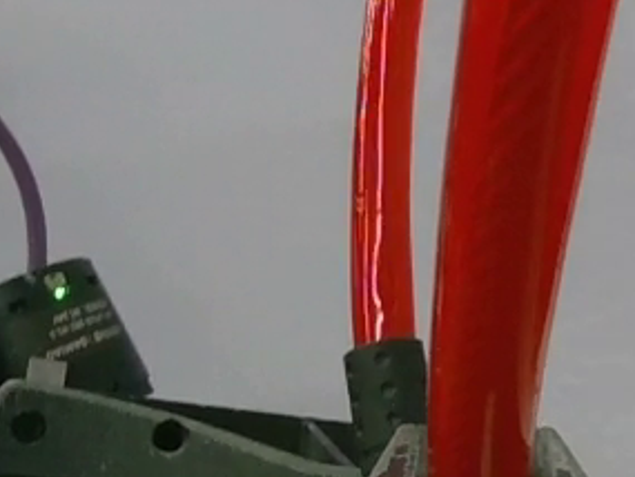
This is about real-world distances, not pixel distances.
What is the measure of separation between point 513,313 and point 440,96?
0.645m

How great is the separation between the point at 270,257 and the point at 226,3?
18.4 centimetres

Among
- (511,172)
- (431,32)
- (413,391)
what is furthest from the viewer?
(431,32)

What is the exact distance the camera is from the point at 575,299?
746 mm

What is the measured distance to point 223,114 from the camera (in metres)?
0.735

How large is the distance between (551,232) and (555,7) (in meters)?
0.022

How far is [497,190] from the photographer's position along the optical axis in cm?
9.1

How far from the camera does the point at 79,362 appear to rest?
32.5cm

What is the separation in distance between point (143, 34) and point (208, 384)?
0.262 metres

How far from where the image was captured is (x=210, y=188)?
0.744 meters

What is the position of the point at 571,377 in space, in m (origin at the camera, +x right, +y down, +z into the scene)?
(0.207, 0.113, 0.757)

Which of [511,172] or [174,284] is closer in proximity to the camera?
[511,172]

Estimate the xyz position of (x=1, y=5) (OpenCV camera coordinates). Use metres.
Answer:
(-0.211, -0.157, 0.730)

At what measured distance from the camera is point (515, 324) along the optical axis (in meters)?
0.097

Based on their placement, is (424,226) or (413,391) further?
(424,226)

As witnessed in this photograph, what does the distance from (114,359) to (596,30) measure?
0.273 metres

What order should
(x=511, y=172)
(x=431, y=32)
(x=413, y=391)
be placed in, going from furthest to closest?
1. (x=431, y=32)
2. (x=413, y=391)
3. (x=511, y=172)

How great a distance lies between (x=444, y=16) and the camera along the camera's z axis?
71.6 centimetres

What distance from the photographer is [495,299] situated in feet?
0.315

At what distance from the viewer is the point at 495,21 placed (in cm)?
8.5

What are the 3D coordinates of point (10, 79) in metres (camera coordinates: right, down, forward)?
(-0.209, -0.109, 0.738)
